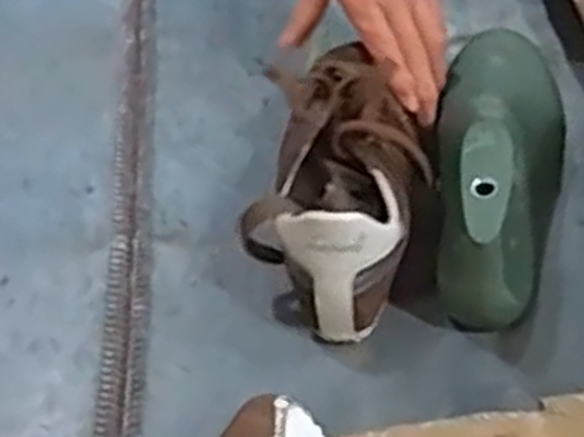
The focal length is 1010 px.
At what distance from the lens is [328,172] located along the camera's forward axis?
23.65 inches

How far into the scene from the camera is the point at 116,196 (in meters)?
0.686

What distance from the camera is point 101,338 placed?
2.008ft

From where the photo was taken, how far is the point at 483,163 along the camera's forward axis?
57.0 centimetres

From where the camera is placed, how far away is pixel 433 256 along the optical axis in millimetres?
608

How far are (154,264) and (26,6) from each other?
290mm

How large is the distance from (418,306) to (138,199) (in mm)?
202

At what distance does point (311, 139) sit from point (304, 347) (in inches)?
4.84

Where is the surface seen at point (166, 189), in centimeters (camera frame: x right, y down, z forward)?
(-8.0, -1.8, 68.3)

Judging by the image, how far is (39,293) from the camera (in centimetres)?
64.0

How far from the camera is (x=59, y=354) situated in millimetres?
613

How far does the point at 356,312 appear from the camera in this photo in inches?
22.57

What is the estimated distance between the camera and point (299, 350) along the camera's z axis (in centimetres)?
59.8

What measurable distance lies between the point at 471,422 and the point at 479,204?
4.86 inches

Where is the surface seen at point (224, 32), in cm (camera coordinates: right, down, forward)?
(-4.9, -14.0, 78.7)

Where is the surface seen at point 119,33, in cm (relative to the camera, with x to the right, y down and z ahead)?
(-12.7, -13.8, 79.5)
